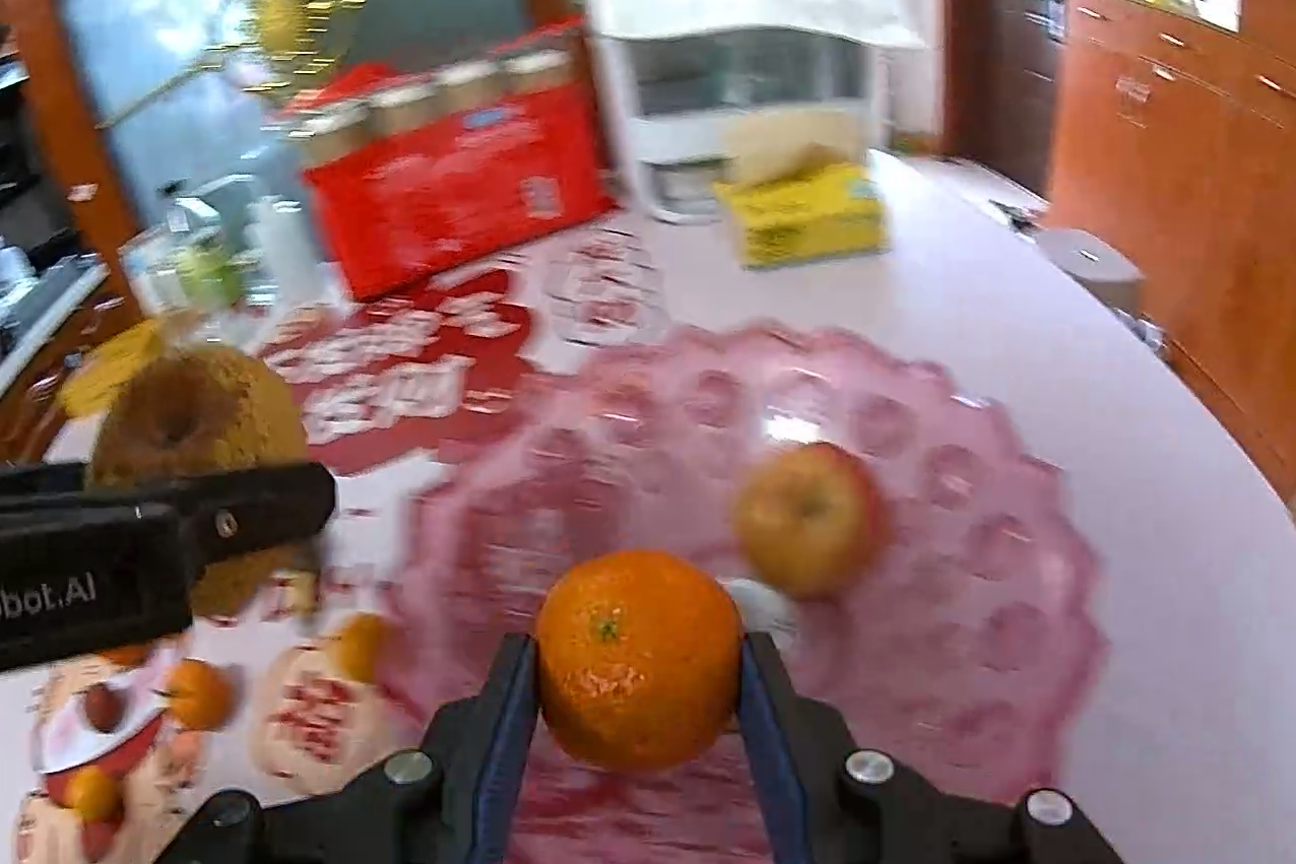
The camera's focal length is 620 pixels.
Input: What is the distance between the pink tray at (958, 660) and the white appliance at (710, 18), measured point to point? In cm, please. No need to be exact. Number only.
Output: 49
